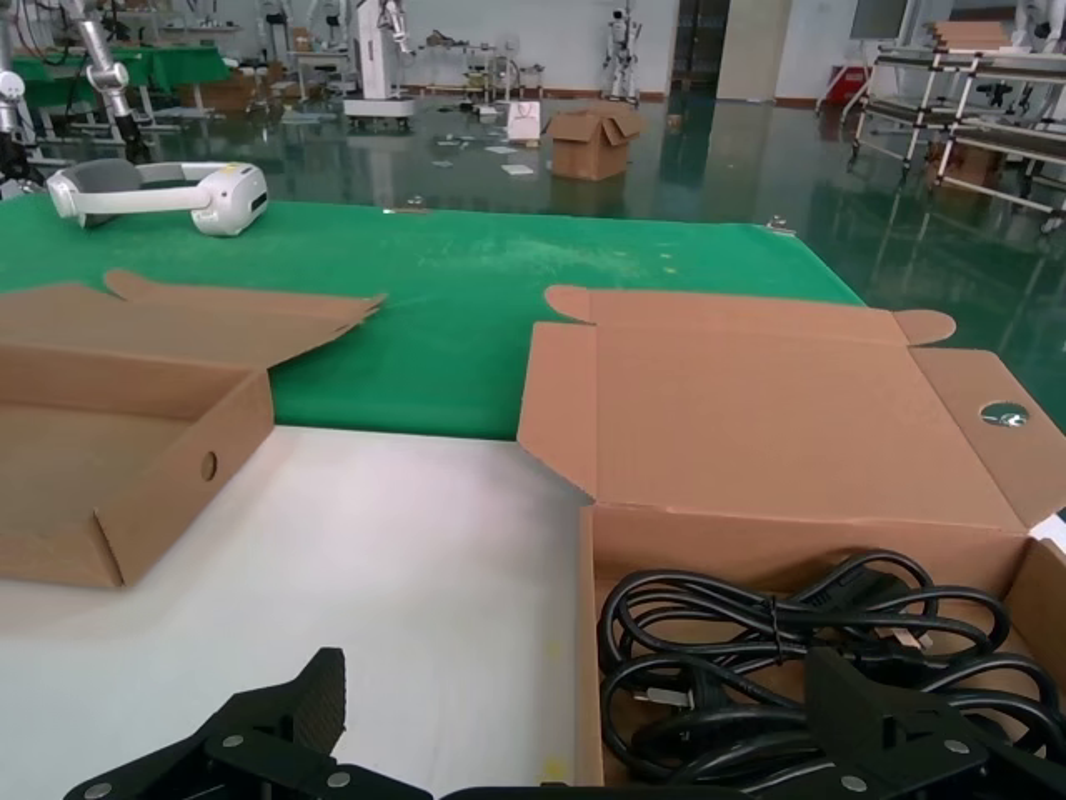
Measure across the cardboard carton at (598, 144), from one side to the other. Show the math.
Physical span ≈ 40.2 cm
Edges: (591, 105), (604, 179)
Span in pixels = √((604 - 591)² + (179 - 105)²) = 75 px
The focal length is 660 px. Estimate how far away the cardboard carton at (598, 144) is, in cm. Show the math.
Distance from the camera = focal length × physical span / span in pixels = 660 × 40.2 / 75 = 353.8 cm
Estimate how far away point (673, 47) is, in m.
5.60
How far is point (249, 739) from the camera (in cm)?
10.2
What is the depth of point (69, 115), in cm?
414.2
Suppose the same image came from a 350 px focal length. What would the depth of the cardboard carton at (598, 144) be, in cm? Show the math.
Distance from the camera = focal length × physical span / span in pixels = 350 × 40.2 / 75 = 187.6 cm
